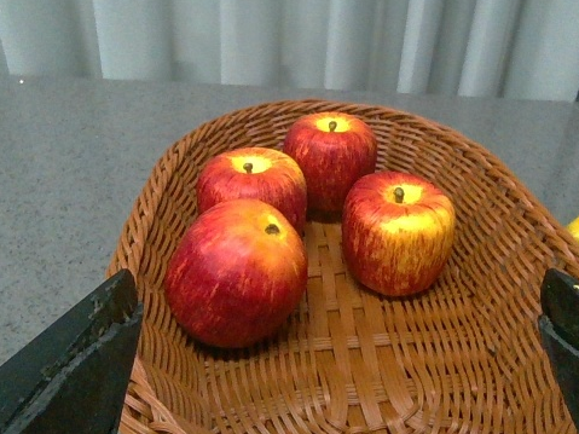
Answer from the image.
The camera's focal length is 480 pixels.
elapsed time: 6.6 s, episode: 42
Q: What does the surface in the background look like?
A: It is a grey, speckled surface.
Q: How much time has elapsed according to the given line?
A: 6.6 s
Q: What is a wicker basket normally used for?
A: It is normally used for holding or carrying things such as fruit.
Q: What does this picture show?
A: A wrist or gripper camera looks down at a brown woven basket holding red and yellow apples, with dark gripper fingers at the left and right edges.
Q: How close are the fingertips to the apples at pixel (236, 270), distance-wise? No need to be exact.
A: Approximately 13 cm.
